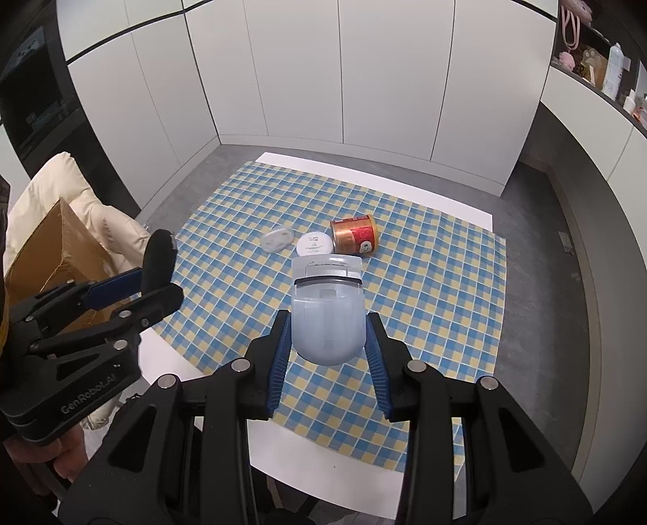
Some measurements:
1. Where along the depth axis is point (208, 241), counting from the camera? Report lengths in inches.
Its depth is about 16.1in.
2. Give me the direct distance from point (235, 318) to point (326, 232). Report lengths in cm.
I get 19.6cm.
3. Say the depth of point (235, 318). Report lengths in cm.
32.6cm.
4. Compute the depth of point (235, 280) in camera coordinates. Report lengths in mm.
Around 361mm.
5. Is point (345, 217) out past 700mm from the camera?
No
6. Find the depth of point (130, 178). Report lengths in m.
Depth: 0.940m.
